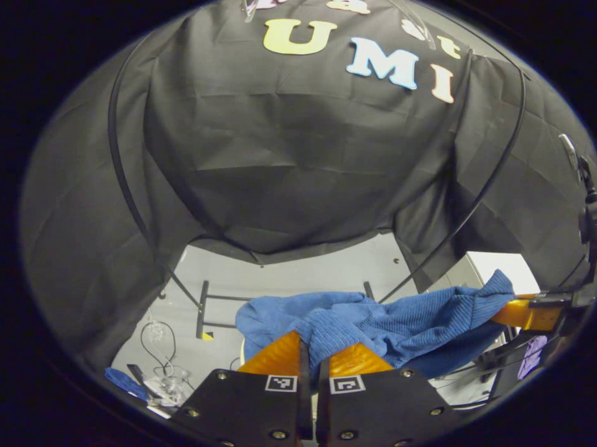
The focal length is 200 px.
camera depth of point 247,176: 102.5 cm.
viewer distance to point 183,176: 96.4 cm.
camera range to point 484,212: 80.5 cm.
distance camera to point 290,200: 116.9 cm.
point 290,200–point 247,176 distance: 30.3 cm.
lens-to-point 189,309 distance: 103.4 cm.
